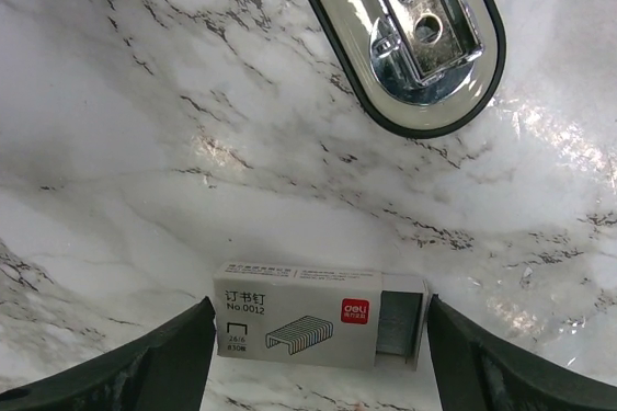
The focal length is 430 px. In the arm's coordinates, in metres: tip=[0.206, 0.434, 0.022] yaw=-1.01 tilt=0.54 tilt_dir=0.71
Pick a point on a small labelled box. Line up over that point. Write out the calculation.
Small labelled box: pixel (282, 314)
Going straight down, the gripper lands at: (319, 313)
Gap right in the image ≈ -0.011 m
Gap up in the image ≈ 0.005 m
Image right, in the arm's axes = (cos(yaw), sin(yaw)) = (cos(-1.01), sin(-1.01)) = (0.532, -0.847)
Image up, in the arm's axes = (-sin(yaw), cos(yaw)) = (0.847, 0.532)
Move = gap right × image right + gap up × image up = -0.011 × (0.532, -0.847) + 0.005 × (0.847, 0.532) = (-0.002, 0.012) m
Target = tip + move = (0.206, 0.434) + (-0.002, 0.012) = (0.204, 0.446) m
Length of the move = √((-0.002)² + 0.012²) = 0.012 m
Already lined up (within 0.02 m)? 0.012 < 0.02, so yes
